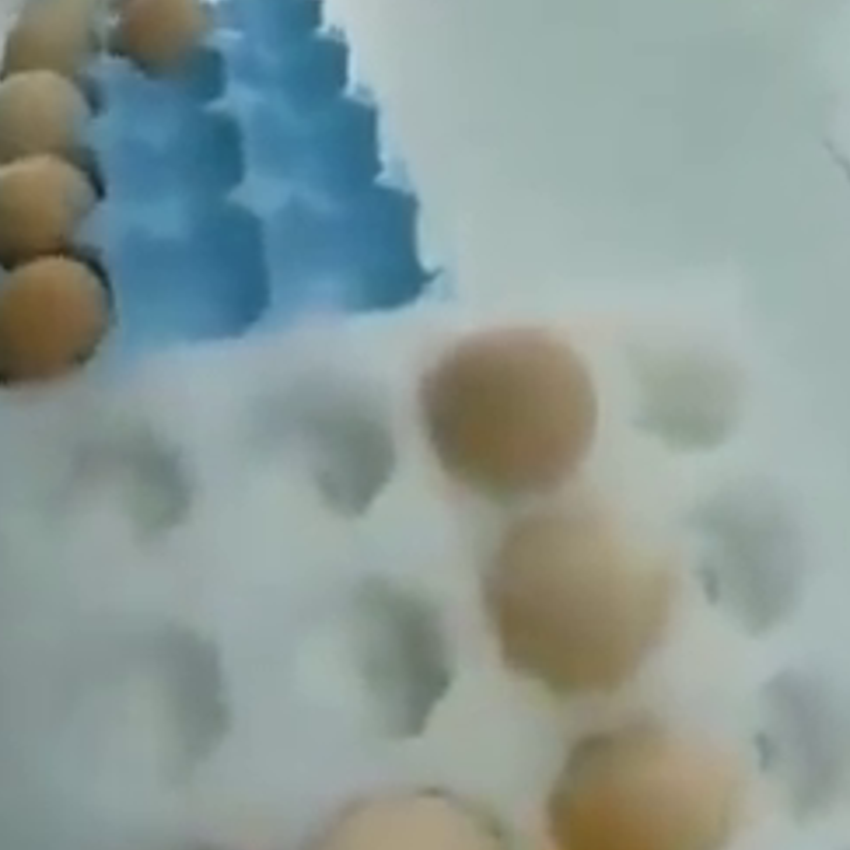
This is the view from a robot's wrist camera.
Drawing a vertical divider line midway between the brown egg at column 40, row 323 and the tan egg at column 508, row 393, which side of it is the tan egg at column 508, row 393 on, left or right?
right

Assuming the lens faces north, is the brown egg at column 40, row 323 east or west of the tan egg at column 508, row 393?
west

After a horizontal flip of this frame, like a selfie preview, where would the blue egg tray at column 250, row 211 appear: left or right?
right

